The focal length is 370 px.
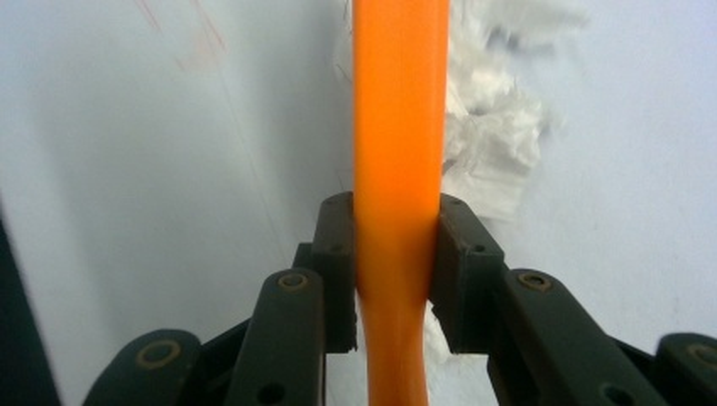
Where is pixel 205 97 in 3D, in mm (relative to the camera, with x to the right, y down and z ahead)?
(-73, -50, 175)

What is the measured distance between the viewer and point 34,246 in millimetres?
160

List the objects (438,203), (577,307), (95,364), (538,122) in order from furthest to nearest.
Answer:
(538,122) > (95,364) > (438,203) > (577,307)

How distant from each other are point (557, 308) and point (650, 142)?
0.616ft

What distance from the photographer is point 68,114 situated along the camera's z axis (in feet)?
0.551

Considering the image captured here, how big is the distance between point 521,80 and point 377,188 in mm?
146

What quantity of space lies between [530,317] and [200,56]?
180mm

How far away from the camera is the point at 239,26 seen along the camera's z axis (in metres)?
0.181

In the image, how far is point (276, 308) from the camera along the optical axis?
6.4cm

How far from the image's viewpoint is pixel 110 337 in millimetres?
159

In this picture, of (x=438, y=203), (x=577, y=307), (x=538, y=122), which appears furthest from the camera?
(x=538, y=122)

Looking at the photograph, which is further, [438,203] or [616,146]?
[616,146]

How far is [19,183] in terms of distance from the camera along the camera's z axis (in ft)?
0.533

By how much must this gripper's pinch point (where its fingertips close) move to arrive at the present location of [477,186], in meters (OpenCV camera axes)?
(0.051, -0.014, 0.071)

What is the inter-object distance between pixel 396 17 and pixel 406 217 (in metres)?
0.044

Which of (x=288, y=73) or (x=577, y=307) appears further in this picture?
(x=288, y=73)

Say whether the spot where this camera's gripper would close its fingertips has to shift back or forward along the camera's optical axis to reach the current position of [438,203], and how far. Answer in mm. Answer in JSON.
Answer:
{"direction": "back", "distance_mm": 20}

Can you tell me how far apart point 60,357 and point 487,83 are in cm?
23.5

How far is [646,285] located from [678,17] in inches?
5.94

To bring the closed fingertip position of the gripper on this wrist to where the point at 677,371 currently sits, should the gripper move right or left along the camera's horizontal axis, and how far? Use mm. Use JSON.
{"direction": "right", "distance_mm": 39}

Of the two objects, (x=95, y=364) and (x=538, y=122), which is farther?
(x=538, y=122)

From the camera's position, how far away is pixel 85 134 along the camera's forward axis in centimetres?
16.7

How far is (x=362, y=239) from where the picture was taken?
9.2cm

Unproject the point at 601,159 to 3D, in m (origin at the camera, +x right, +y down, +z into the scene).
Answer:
(0.128, -0.022, 0.192)

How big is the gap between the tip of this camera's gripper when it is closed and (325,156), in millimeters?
75

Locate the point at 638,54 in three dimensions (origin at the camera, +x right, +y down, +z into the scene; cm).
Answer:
(15.4, -8.1, 20.1)

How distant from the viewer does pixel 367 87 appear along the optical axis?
83 millimetres
